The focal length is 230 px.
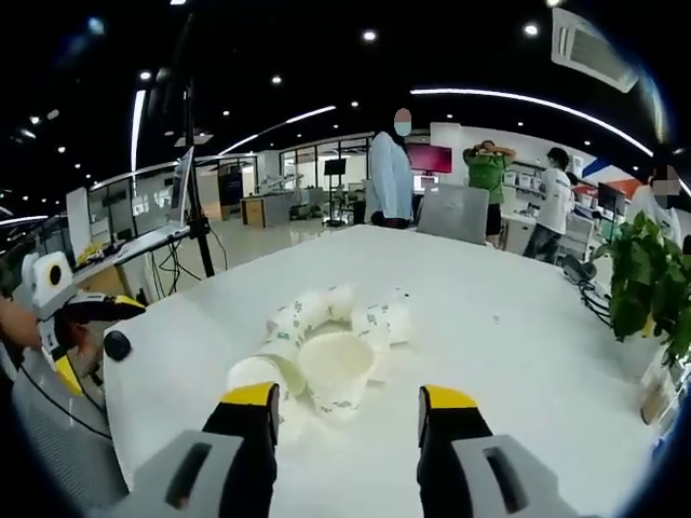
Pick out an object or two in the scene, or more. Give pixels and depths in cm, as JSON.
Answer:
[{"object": "open-mouthed cup", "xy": [339, 371], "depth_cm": 19.5}]

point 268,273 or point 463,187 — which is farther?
point 463,187

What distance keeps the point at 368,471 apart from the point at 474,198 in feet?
4.873

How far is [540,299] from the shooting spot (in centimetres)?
43.6

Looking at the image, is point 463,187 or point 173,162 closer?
point 463,187

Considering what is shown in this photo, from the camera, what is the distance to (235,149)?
4984 mm

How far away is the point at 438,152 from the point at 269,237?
3.112 m

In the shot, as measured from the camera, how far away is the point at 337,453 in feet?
0.601

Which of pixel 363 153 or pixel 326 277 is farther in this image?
pixel 363 153

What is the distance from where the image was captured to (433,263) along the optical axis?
659 mm

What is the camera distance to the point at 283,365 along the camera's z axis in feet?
0.771

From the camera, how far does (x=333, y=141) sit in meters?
5.081

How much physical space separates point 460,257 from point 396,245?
0.242 metres

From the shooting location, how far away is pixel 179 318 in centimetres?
39.6

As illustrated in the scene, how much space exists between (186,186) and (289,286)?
429mm

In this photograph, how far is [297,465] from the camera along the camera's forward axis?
167 mm

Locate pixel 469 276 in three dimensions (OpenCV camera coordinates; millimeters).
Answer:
(338, -7, 569)

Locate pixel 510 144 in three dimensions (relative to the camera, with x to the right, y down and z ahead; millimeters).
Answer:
(3458, -2880, 3259)
